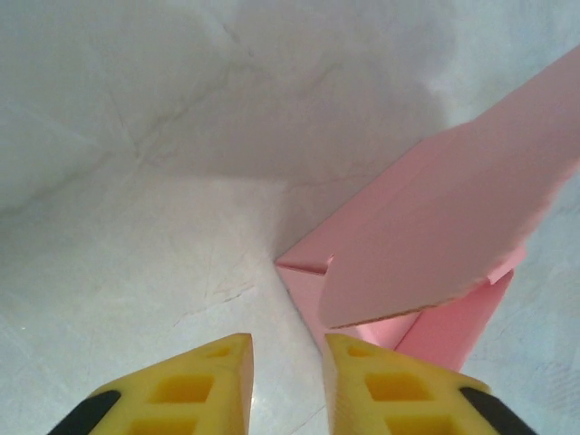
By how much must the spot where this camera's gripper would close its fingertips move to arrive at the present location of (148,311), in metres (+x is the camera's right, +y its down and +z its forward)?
(-0.053, 0.000, 0.042)

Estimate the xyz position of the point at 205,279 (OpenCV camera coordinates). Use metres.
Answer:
(-0.033, 0.026, 0.149)

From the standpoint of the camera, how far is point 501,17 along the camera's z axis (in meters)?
0.320

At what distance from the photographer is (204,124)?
0.484 feet

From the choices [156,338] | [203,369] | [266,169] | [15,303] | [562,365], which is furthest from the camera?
[562,365]

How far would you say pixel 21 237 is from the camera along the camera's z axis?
0.111 m

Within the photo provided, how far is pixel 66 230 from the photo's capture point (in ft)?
0.388

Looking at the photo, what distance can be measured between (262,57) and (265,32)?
0.49 inches

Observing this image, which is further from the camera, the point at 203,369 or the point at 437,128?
the point at 437,128

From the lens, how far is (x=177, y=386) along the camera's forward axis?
0.071 m

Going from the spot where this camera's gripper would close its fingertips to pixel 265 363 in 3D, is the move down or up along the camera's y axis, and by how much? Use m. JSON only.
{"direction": "down", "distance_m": 0.034}

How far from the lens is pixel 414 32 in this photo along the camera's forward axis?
0.238 m

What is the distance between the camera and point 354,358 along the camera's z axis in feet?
0.246

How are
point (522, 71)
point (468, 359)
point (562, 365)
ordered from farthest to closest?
point (562, 365)
point (522, 71)
point (468, 359)

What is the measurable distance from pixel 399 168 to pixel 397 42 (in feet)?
0.275

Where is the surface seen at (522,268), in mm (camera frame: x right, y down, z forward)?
(245, 52, 363)

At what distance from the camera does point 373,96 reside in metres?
0.213

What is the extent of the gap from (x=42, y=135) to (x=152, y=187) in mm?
38

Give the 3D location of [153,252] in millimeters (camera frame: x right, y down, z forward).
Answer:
(-50, 13, 136)

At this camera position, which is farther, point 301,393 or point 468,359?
point 468,359

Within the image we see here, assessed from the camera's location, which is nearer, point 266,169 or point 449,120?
point 266,169

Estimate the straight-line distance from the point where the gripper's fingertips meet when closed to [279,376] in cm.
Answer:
9.2

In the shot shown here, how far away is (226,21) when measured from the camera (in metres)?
0.153

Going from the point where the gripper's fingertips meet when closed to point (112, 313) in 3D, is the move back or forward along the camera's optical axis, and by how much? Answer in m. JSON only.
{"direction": "forward", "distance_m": 0.035}

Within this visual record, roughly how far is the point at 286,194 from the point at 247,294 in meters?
0.051

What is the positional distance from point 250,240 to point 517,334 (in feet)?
1.113
